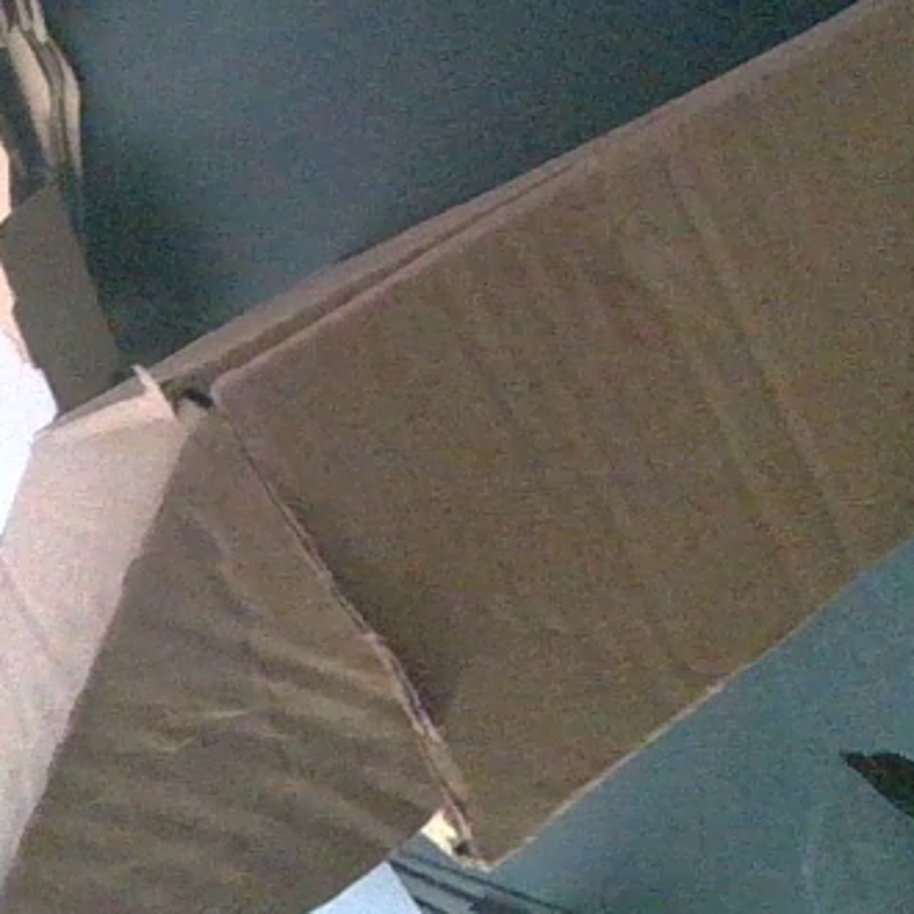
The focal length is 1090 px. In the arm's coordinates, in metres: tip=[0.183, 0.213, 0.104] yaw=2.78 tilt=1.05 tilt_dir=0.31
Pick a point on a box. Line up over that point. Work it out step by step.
Box: pixel (652, 400)
Where the gripper would land: (338, 807)
Offset right in the picture ≈ -0.010 m (measured in the arm's xy plane; from this camera angle, the point appears right of the landing spot)
Offset up in the picture ≈ 0.013 m
Picture right, in the arm's axes = (cos(yaw), sin(yaw)) = (cos(2.78), sin(2.78)) = (-0.935, 0.354)
Picture up, in the arm's axes = (-sin(yaw), cos(yaw)) = (-0.354, -0.935)
Move = offset right * picture right + offset up * picture up = -0.010 * (-0.935, 0.354) + 0.013 * (-0.354, -0.935) = (0.005, -0.016) m
New position = tip + move = (0.183, 0.213) + (0.005, -0.016) = (0.188, 0.197) m
Distance to move = sqrt(0.005^2 + (-0.016)^2) = 0.017 m
Lined up already (within 0.02 m)? 0.017 < 0.02, so yes
